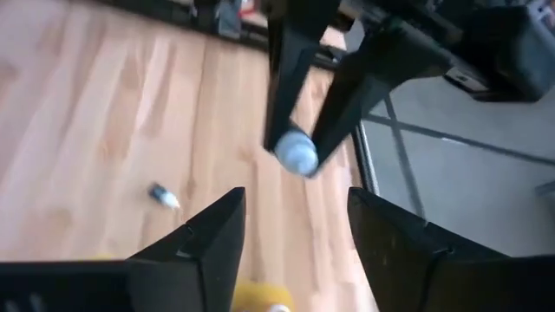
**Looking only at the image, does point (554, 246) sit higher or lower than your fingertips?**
lower

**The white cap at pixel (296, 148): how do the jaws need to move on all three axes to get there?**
0.001 m to the left; 0.013 m up; 0.025 m forward

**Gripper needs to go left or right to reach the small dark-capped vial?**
left

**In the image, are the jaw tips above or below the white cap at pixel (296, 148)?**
below

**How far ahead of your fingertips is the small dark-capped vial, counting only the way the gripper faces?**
0.276 m

